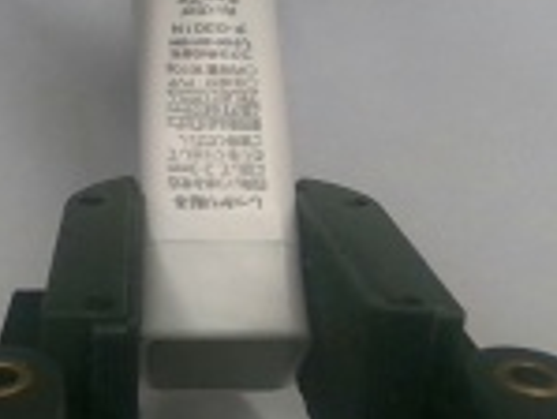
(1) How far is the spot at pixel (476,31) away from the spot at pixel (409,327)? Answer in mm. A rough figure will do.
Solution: 117
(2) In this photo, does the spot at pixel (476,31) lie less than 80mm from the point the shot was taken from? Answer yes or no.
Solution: No
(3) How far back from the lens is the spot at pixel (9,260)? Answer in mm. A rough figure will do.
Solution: 128
